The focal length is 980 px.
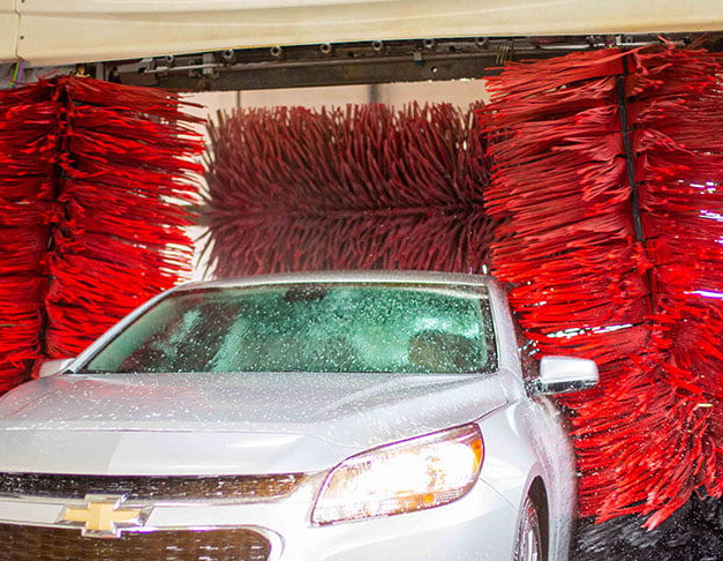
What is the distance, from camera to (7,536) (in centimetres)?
201

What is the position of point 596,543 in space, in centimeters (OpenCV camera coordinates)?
(72, 80, 298)

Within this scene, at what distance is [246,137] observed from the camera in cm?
389

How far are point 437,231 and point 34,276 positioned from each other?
1448mm

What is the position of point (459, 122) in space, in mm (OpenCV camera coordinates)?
(368, -591, 3671)

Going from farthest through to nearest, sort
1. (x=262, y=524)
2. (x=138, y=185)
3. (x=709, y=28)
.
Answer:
(x=138, y=185) → (x=709, y=28) → (x=262, y=524)

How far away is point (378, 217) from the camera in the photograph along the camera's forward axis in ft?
12.3

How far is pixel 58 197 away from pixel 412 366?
54.7 inches

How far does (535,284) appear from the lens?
292 cm

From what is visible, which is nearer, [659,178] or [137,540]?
[137,540]

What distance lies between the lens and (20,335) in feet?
10.7

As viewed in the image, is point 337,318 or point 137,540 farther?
point 337,318

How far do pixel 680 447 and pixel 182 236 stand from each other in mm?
1829

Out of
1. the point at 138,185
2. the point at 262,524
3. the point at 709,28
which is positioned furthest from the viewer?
the point at 138,185

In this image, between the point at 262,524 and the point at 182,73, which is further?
the point at 182,73

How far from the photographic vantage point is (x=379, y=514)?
1.96 meters

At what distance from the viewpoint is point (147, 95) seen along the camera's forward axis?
3359mm

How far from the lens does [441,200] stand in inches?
144

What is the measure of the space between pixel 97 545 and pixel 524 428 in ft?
3.63

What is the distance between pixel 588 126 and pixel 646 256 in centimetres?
43

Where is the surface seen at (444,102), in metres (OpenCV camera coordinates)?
(0.32, -0.69, 3.77)

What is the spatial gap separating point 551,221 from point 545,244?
71mm

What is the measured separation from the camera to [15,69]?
10.5ft
